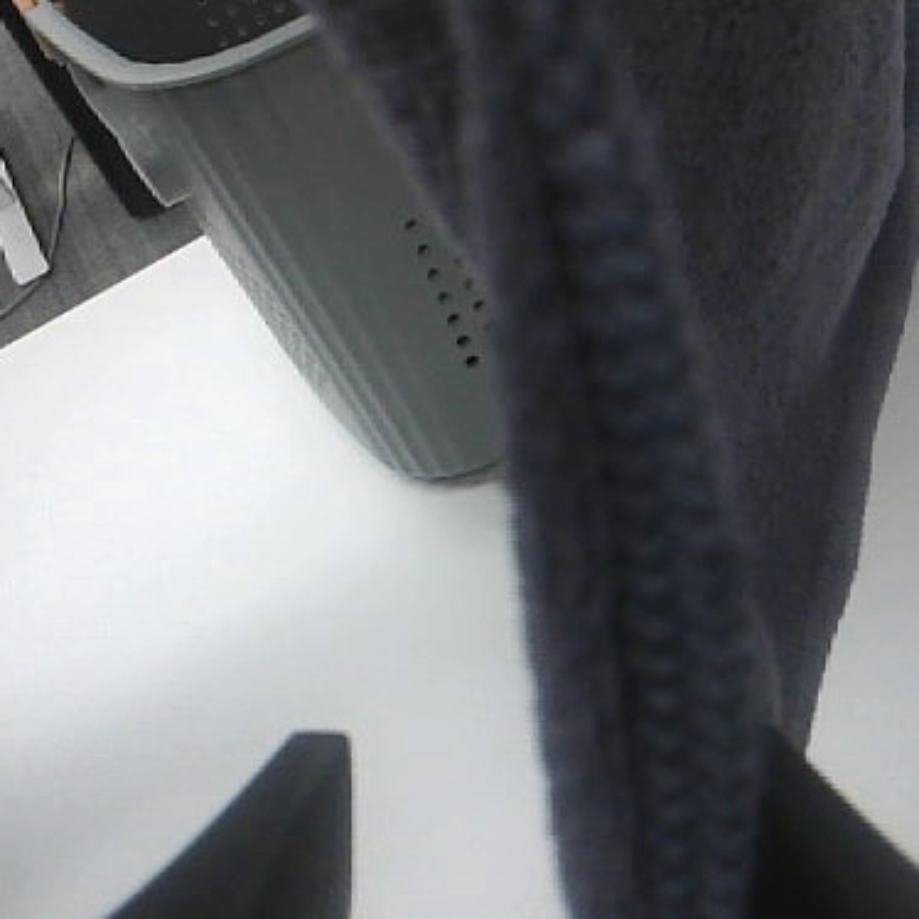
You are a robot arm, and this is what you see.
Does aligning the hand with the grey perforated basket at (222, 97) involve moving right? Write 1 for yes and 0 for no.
0

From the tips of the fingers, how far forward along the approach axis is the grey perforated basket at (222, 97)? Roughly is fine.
Roughly 25 cm.

